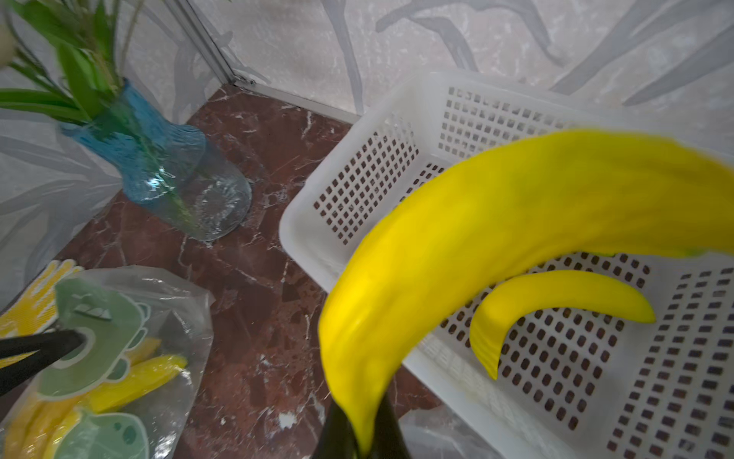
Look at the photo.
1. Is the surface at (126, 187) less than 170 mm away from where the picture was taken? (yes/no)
no
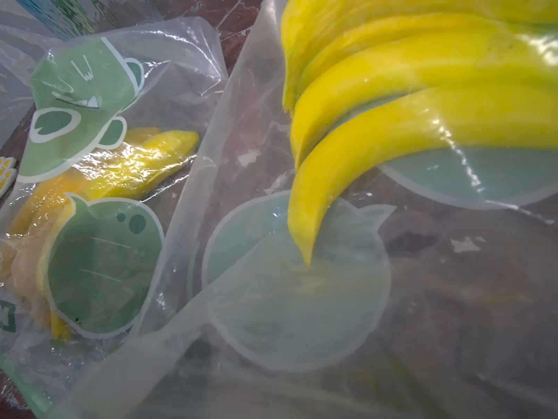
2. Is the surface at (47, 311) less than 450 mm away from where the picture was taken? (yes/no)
yes
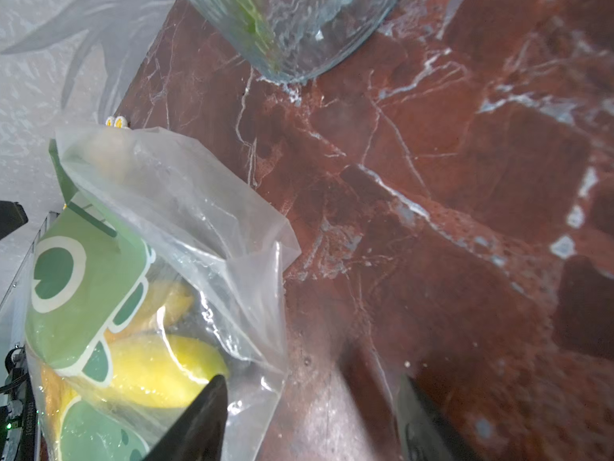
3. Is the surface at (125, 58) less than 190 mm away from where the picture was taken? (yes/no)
no
